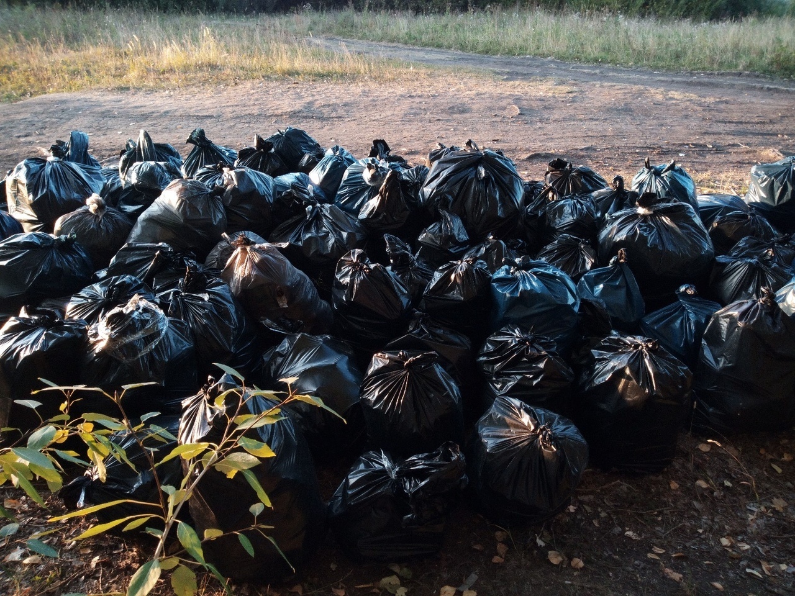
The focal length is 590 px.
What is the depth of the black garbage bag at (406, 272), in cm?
315.0
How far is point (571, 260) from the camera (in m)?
3.418
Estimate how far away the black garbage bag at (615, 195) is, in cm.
384.4
